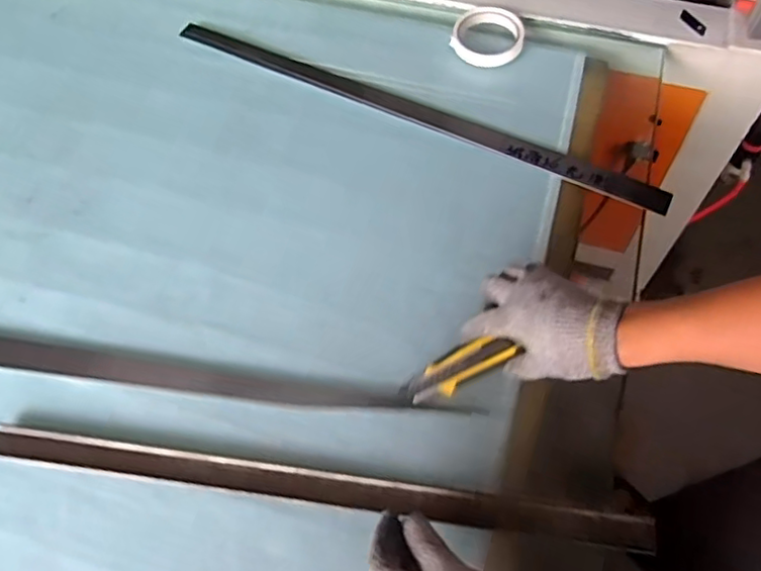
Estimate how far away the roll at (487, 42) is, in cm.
79.9
